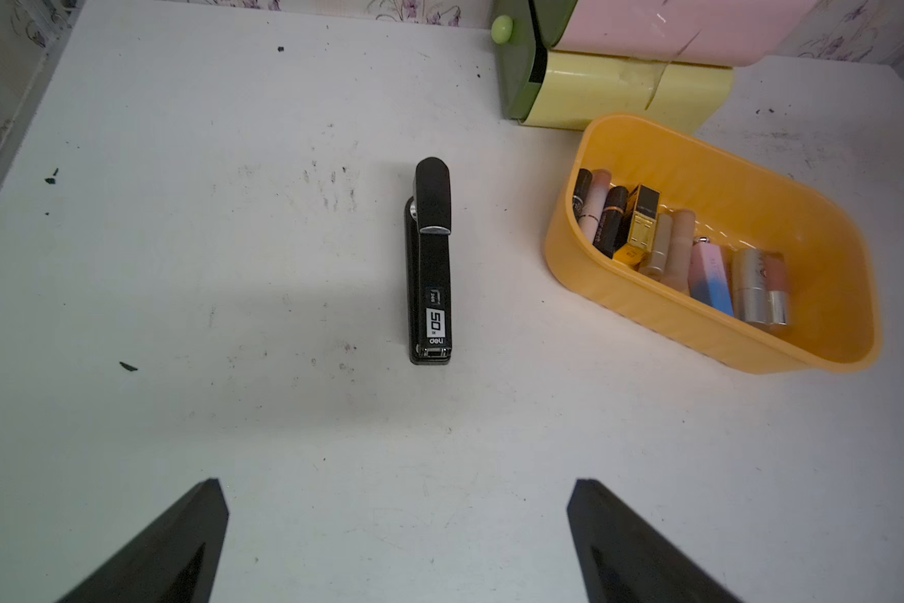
Laterally, the stapler near <431, 262> lies away from the gripper tips by 1.7 cm to the right.
Projected onto the approach axis, the distance from the fingertips to the stapler near <431, 262> comes to 17.8 cm.
